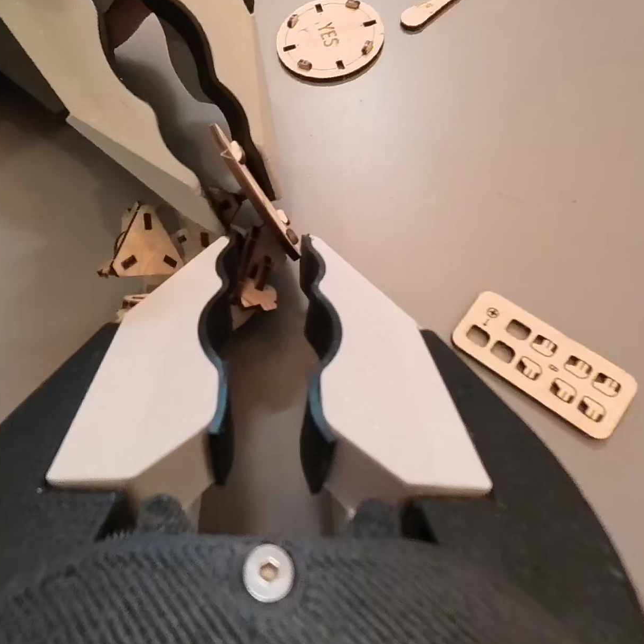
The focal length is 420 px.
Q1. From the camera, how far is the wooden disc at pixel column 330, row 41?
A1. Approximately 19.7 centimetres.

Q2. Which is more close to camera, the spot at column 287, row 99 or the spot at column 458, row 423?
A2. The spot at column 458, row 423, it seems.

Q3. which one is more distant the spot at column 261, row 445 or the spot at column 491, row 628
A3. My answer is the spot at column 261, row 445.

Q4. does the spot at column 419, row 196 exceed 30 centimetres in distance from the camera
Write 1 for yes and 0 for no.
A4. 0

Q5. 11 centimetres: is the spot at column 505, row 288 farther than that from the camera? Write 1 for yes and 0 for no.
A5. 1

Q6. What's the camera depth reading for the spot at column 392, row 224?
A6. It's 17.6 centimetres away.

